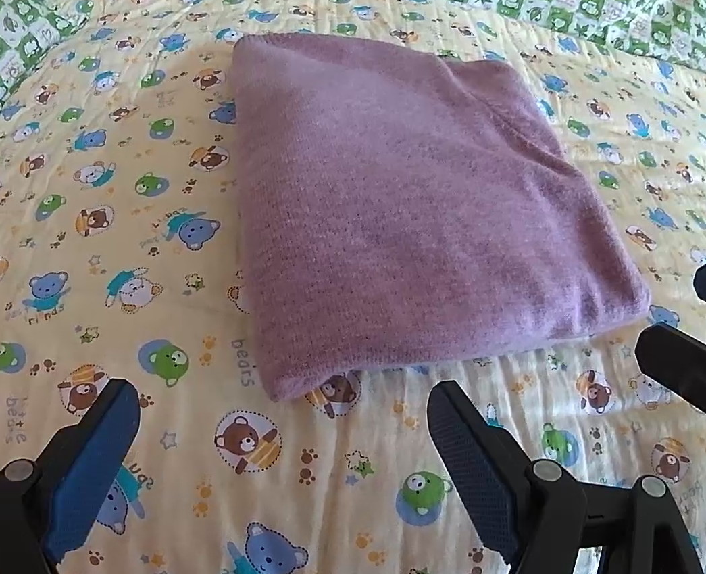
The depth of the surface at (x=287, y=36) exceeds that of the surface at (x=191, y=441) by 152 millimetres.
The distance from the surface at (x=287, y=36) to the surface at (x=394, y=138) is 191 millimetres.
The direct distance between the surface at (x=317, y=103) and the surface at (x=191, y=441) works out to 210 millimetres.
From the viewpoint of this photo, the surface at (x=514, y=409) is 219 millimetres away.
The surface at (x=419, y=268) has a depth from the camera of 194 millimetres.
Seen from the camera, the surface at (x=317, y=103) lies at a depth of 246 millimetres.
